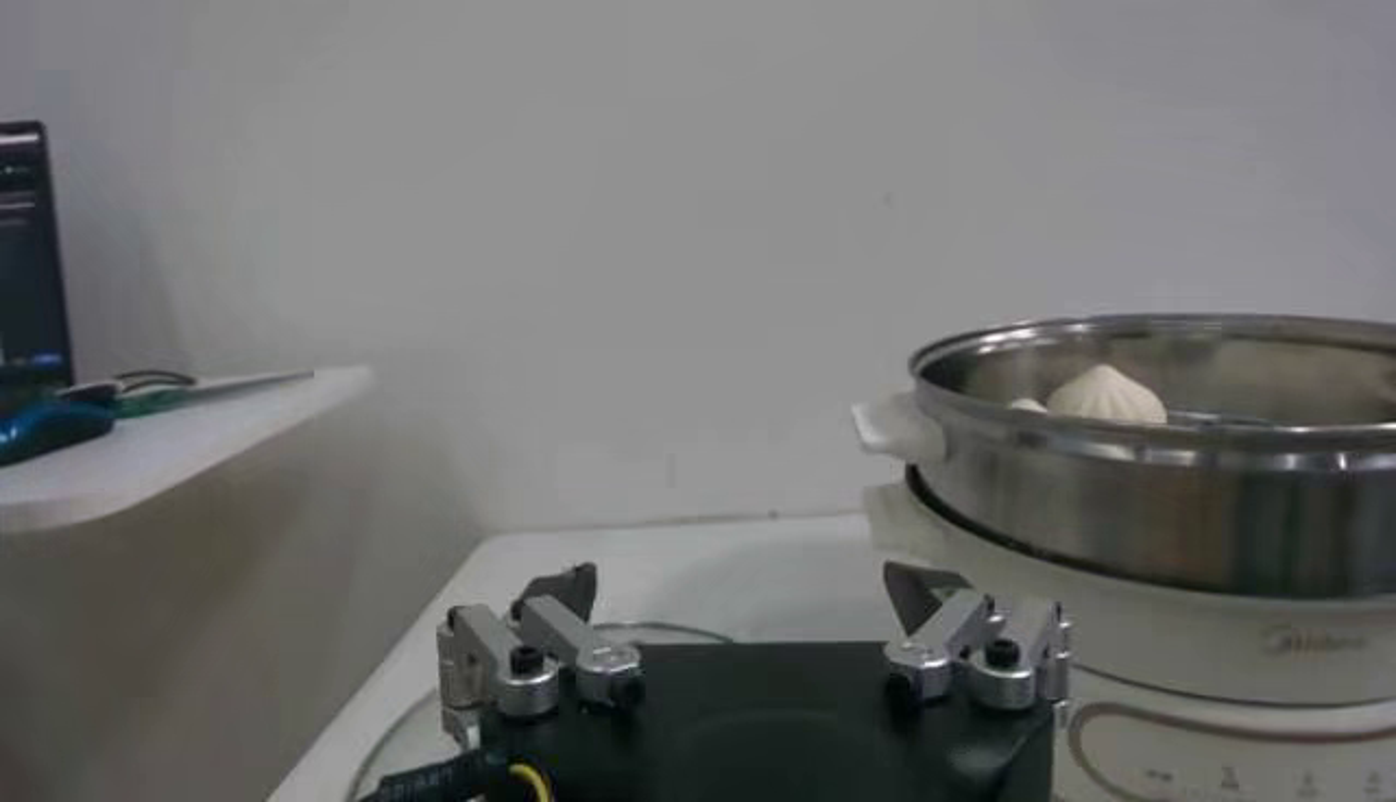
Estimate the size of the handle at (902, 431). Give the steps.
Actual size ≈ 4.3 cm
Edges: (860, 442), (936, 423)
Size in the image = √((936 - 860)² + (442 - 423)²) = 78 px
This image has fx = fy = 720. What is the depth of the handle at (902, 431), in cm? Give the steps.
Distance from the camera = focal length × actual size / size in the image = 720 × 4.3 / 78 = 39.7 cm
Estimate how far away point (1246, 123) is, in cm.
65.0
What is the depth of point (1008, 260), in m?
0.70
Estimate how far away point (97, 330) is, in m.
0.76
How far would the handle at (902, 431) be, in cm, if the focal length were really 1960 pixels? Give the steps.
Distance from the camera = focal length × actual size / size in the image = 1960 × 4.3 / 78 = 108.1 cm
